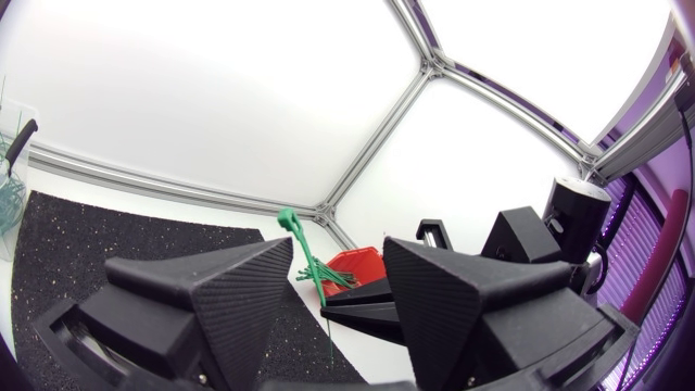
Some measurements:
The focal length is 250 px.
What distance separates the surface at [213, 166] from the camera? about 590 mm
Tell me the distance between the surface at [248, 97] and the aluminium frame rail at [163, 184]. about 293 mm
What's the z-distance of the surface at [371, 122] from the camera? about 874 mm
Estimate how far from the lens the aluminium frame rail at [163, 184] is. about 480 mm
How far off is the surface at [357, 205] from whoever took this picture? about 935 mm
